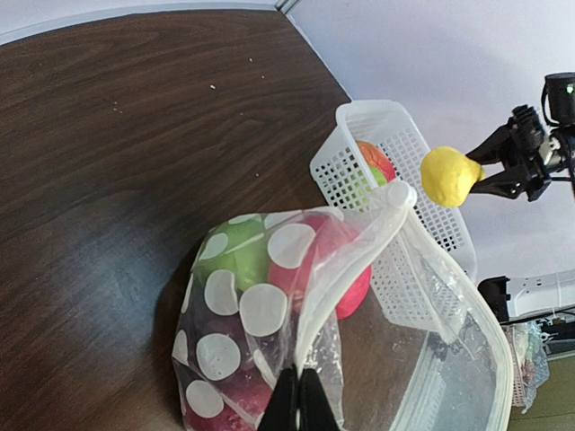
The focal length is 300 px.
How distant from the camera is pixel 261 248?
0.201 meters

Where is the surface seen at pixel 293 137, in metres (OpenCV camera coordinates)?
(-0.003, -0.128, 0.433)

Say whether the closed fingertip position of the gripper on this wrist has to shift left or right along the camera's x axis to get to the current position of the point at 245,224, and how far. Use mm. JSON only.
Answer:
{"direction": "left", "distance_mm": 40}

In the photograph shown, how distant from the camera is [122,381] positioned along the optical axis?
0.648 feet

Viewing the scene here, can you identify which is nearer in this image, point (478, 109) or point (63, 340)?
point (63, 340)

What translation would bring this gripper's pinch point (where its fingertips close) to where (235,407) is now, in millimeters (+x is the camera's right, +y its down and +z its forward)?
(-39, 63, 73)

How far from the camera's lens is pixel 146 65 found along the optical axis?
11.94 inches

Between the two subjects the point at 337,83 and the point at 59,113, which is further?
the point at 337,83

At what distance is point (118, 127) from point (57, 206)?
0.105 metres

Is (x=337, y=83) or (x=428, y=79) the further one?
(x=337, y=83)

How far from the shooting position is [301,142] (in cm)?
44.3

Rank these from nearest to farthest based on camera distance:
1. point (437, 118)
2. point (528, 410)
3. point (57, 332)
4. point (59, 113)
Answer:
point (57, 332) < point (59, 113) < point (437, 118) < point (528, 410)

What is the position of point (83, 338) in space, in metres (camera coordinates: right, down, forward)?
(-0.169, 0.090, 0.189)

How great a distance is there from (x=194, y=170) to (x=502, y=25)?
0.600 m

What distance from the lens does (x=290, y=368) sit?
0.286ft

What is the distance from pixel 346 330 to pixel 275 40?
20.15 inches

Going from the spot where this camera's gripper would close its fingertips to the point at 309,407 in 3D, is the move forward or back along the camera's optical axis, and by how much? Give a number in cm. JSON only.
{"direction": "back", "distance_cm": 2.4}

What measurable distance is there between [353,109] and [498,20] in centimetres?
39.3

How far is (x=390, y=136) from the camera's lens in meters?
0.530

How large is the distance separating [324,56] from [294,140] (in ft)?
1.068

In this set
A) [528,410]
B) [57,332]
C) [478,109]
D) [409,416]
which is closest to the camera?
[57,332]

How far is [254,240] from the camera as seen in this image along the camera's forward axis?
8.25 inches

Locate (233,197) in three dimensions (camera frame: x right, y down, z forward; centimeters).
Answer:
(-6.9, -3.1, 33.1)

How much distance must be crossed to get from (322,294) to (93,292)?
0.207m

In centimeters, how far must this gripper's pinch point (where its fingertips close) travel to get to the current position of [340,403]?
29.0

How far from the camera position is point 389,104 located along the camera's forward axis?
458mm

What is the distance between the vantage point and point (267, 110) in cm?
41.6
